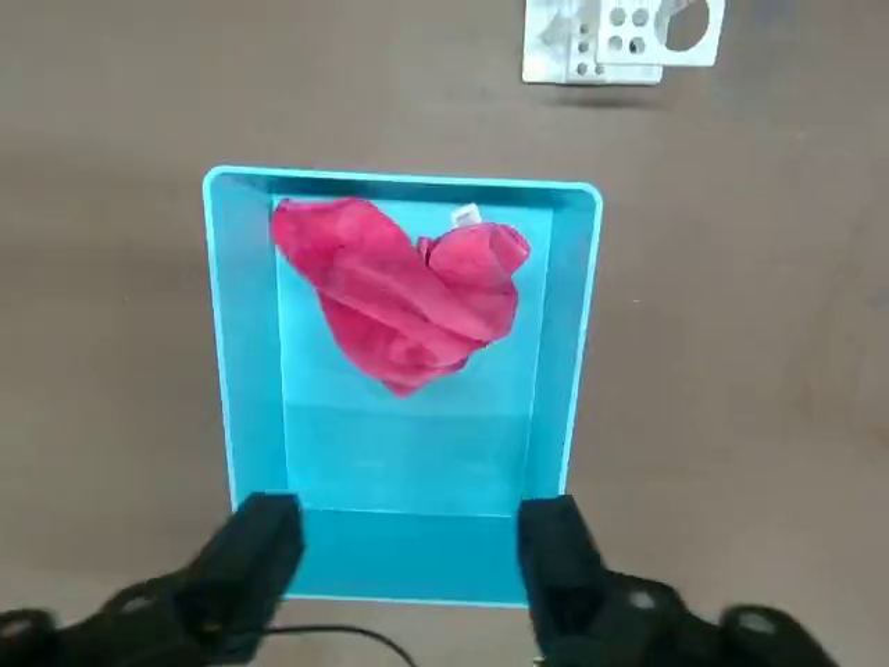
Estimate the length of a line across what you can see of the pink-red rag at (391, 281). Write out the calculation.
Real size: about 11.8 cm
Endpoints: (375, 378), (401, 228)
Size in pixels = sqrt((401 - 375)^2 + (378 - 228)^2) = 152 px
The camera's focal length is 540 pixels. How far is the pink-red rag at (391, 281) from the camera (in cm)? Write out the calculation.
Distance from the camera = focal length * real size / size in pixels = 540 * 11.8 / 152 = 41.9 cm
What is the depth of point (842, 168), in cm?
41.3
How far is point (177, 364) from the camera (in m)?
0.464
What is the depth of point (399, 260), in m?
0.402
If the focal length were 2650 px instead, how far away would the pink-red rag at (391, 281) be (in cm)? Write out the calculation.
Distance from the camera = focal length * real size / size in pixels = 2650 * 11.8 / 152 = 205.7 cm
